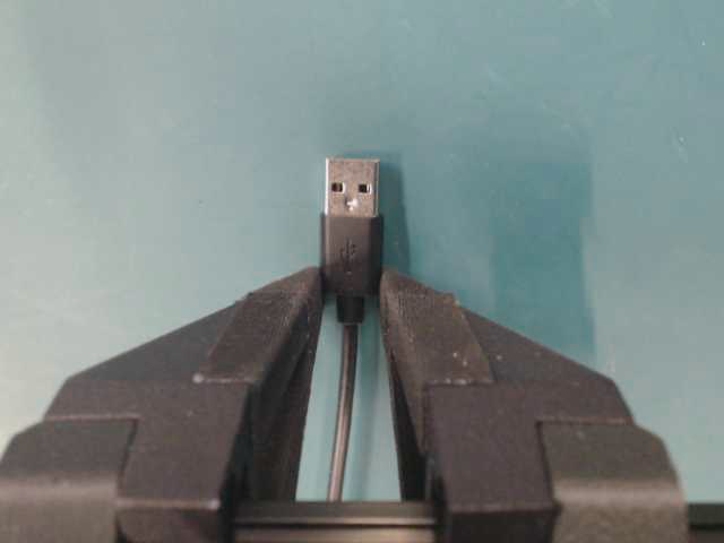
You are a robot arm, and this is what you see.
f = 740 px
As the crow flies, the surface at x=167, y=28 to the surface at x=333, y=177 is 0.05 m.
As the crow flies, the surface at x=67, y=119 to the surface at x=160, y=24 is 0.03 m.
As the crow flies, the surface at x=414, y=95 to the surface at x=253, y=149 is 0.04 m.
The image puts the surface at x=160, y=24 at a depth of 0.15 m.
